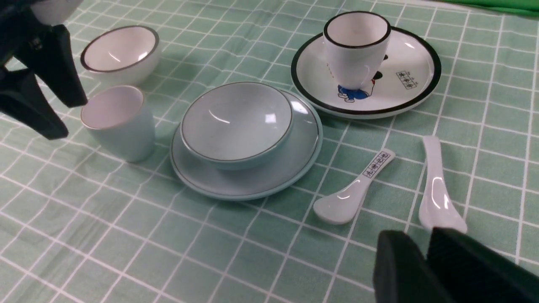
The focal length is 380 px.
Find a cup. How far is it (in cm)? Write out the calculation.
Position in the image: (356, 30)
Edges: (324, 42), (384, 56)
Size in the image = √((384 − 324)² + (56 − 42)²) = 62 px
True size ≈ 7.3 cm
Depth = focal length × true size / size in the image = 380 × 7.3 / 62 = 44.7 cm
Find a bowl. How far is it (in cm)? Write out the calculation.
Position in the image: (236, 122)
Edges: (180, 126), (292, 126)
Size in the image = 292 − 180 = 112 px
True size ≈ 12.8 cm
Depth = focal length × true size / size in the image = 380 × 12.8 / 112 = 43.4 cm
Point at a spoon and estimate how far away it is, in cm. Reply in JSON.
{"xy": [335, 207], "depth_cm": 38.1}
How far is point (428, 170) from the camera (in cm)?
41.0
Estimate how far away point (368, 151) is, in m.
0.441
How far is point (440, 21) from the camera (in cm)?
58.3
